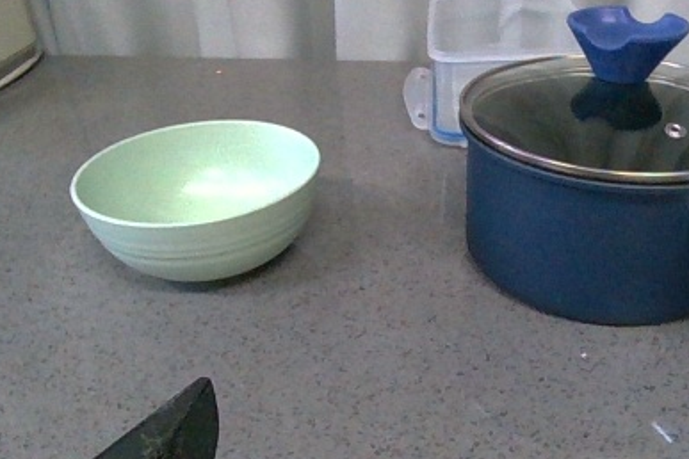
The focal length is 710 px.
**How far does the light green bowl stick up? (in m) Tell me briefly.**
I'd say 0.058m.

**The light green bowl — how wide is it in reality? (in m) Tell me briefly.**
My estimate is 0.123m.

